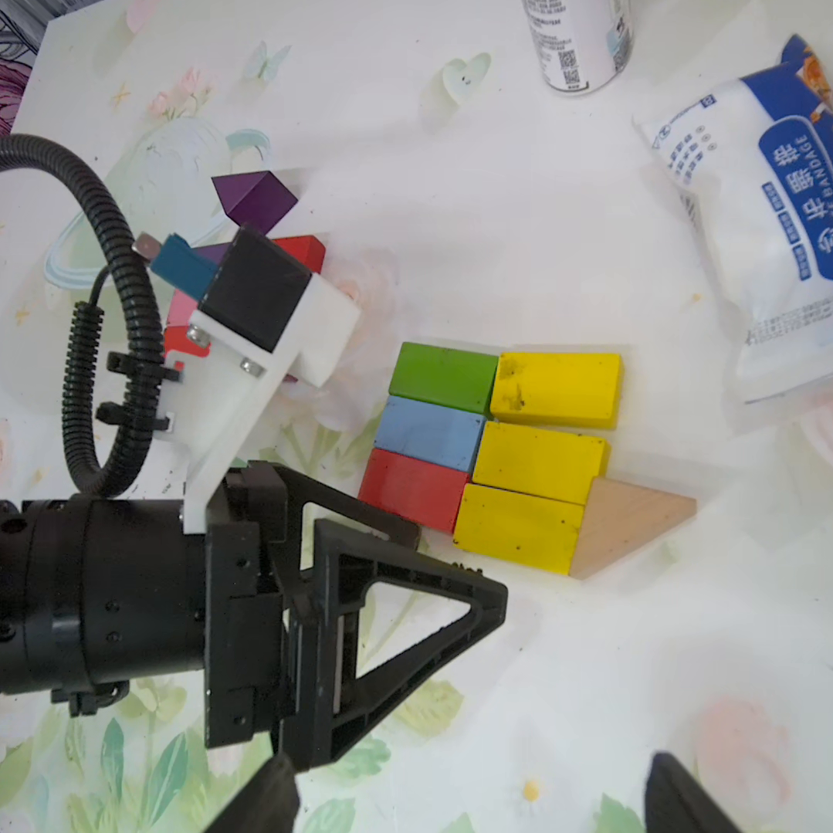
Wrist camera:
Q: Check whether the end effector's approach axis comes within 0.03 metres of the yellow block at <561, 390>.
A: Nope.
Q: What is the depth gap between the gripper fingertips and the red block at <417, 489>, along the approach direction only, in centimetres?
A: 17.7 centimetres.
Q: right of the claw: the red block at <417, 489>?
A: Nope.
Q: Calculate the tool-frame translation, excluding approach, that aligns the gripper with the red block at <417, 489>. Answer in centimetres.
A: Left: 2.8 centimetres, down: 3.7 centimetres.
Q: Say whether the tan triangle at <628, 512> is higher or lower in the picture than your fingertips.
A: Higher.
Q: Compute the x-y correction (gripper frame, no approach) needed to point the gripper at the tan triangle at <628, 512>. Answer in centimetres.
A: Right: 6.8 centimetres, down: 2.4 centimetres.
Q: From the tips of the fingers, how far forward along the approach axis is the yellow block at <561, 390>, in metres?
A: 0.178 metres.
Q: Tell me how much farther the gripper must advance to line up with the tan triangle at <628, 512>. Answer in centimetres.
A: 13.3 centimetres.
